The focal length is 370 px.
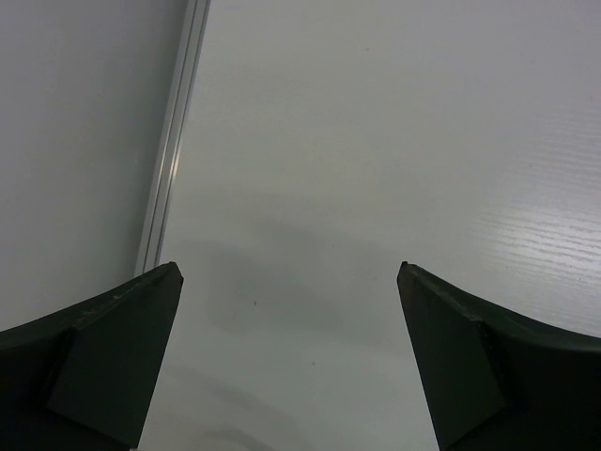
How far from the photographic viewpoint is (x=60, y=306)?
0.403 m

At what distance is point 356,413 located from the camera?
0.931ft

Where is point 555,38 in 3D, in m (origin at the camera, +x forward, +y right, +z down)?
(0.249, 0.172, -0.128)

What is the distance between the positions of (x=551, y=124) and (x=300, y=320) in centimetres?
23.2

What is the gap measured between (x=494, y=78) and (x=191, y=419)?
378 millimetres

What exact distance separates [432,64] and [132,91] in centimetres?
33.2

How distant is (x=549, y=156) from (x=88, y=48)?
425 millimetres

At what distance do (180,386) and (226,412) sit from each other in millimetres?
52

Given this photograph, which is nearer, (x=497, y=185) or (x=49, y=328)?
(x=49, y=328)

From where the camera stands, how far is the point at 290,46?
31.5 centimetres

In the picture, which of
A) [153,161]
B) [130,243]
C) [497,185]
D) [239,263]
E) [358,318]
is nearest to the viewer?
[497,185]

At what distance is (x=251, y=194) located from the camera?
0.322 metres

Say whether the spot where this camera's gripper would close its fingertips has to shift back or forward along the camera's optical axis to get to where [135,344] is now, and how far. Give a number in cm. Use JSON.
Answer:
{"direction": "back", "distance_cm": 3.8}

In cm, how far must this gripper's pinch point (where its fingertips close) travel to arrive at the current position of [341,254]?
14.9

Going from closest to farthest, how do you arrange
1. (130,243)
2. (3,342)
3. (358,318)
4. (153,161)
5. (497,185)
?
1. (3,342)
2. (497,185)
3. (358,318)
4. (153,161)
5. (130,243)

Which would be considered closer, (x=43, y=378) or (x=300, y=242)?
(x=43, y=378)

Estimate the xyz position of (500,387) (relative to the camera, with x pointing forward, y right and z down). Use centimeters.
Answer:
(7.4, 4.0, 3.3)

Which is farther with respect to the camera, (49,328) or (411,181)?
(411,181)

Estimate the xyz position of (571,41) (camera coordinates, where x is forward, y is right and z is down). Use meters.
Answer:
(0.245, 0.180, -0.124)

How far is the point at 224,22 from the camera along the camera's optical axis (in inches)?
13.32

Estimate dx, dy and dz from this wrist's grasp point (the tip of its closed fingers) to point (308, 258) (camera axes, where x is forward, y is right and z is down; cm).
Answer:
(15.3, 1.0, 0.8)

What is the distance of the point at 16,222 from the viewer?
34.3 cm

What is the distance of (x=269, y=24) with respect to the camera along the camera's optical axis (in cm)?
32.3

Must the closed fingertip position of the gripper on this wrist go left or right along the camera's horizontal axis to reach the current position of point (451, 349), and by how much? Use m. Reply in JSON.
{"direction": "right", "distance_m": 0.046}

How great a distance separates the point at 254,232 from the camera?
12.58 inches

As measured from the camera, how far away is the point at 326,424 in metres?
0.291

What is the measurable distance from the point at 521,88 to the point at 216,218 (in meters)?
0.260
